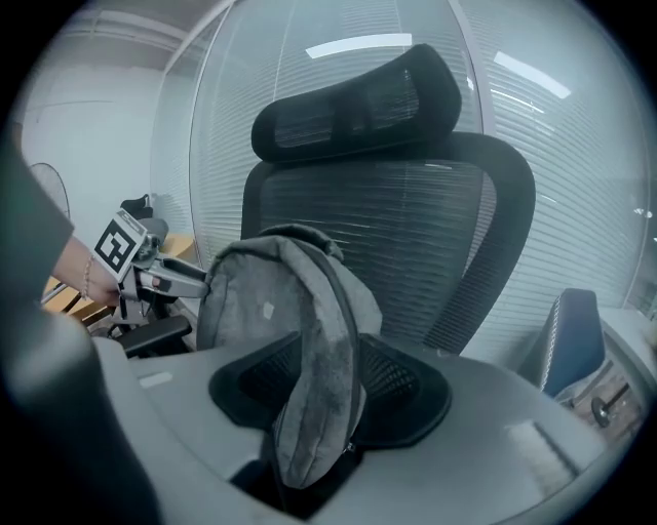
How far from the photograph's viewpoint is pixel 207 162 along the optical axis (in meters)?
0.502

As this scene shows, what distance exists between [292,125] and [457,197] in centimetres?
30.2

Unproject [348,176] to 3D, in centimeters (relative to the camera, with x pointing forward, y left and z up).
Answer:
(23.6, -3.2, 13.6)

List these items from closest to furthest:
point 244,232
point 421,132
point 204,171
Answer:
point 421,132 → point 244,232 → point 204,171

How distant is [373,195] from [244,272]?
0.228 metres

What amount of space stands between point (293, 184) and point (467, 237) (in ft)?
1.042

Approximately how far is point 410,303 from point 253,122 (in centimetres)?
66.0

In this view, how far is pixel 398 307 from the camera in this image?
0.763ft

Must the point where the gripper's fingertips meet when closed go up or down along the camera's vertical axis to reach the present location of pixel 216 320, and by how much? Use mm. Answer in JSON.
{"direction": "down", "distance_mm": 52}

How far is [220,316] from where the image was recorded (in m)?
0.224

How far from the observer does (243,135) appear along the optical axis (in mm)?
406

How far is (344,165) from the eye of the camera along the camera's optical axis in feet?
0.771

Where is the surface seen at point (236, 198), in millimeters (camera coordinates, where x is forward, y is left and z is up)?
(499, 340, 224)

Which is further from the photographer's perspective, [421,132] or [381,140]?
[381,140]

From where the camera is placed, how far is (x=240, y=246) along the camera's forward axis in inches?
8.41

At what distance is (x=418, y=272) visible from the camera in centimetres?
20.8

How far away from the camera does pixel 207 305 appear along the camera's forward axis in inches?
8.63

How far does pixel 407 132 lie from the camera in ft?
0.478

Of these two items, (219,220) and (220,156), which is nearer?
(220,156)

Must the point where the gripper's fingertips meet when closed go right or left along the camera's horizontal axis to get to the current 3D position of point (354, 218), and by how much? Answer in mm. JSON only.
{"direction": "right", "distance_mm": 48}

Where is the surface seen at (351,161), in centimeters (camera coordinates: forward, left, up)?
(22.6, -3.6, 15.9)

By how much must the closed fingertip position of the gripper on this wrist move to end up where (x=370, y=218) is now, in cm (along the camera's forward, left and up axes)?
(12.2, -6.9, 11.5)

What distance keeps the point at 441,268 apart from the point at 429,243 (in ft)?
0.130

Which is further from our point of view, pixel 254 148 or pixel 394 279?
pixel 254 148

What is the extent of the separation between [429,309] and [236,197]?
0.648 meters

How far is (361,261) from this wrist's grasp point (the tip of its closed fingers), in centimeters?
16.2

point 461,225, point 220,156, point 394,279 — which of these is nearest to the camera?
point 461,225
